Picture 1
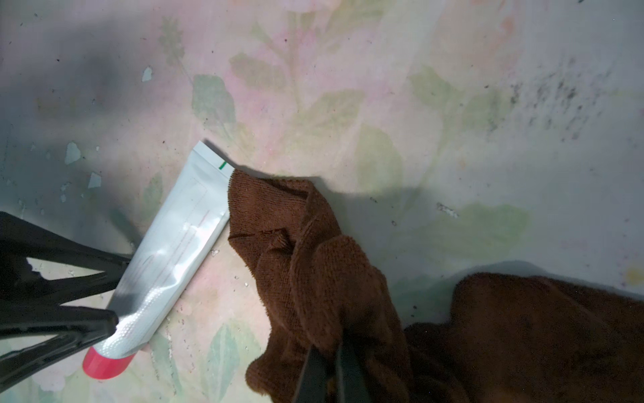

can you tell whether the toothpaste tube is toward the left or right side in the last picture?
left

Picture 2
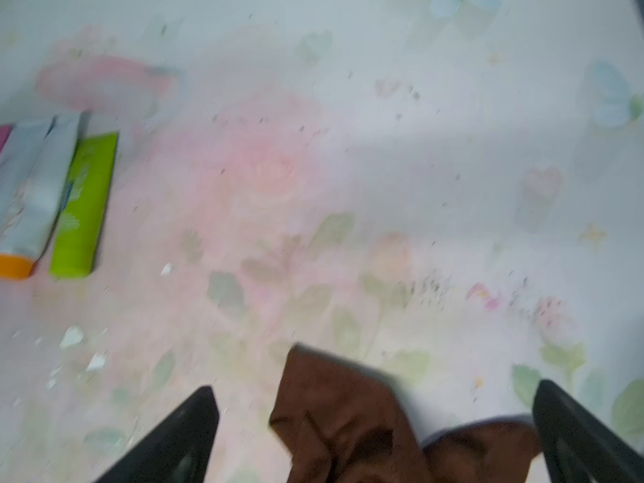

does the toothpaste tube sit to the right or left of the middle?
left

